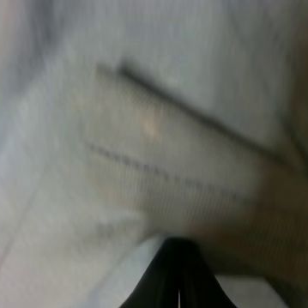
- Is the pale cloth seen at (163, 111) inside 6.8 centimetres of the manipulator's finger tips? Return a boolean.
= true
